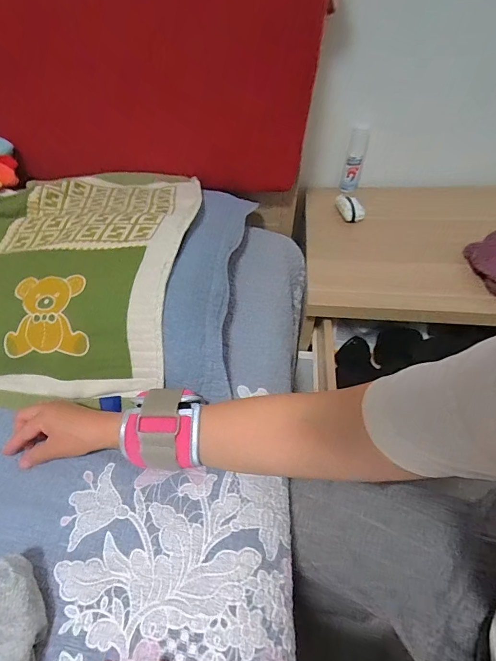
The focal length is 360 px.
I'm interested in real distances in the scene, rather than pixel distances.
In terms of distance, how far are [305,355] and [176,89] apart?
0.566m

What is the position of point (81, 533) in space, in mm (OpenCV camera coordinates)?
(-172, 210, 321)

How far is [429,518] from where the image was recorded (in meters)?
0.425

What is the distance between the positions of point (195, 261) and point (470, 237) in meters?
0.528

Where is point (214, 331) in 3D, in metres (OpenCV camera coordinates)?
(-0.047, 0.008, 0.448)

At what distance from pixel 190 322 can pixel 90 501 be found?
0.757 ft

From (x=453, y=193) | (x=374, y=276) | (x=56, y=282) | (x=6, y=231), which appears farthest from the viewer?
(x=453, y=193)

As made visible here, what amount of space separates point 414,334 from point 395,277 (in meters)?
0.102

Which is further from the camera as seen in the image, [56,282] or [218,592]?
[56,282]

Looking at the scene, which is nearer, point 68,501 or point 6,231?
point 68,501

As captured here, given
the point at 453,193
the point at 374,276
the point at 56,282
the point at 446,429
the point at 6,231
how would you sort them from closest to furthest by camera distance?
the point at 446,429 → the point at 56,282 → the point at 6,231 → the point at 374,276 → the point at 453,193

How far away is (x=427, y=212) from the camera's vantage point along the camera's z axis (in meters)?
0.800

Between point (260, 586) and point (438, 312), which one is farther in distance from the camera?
point (438, 312)

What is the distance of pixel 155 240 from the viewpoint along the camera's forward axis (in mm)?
473

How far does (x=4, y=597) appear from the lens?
0.251 metres

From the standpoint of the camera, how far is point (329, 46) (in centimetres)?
71.4

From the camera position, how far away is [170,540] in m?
0.320

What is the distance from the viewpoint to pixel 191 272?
470mm

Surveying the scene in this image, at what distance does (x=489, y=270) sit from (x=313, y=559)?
51.4cm

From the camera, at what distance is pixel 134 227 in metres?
0.497

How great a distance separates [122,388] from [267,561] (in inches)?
9.97

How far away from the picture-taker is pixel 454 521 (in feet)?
1.395

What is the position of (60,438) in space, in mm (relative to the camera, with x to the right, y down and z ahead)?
(-209, 122, 358)
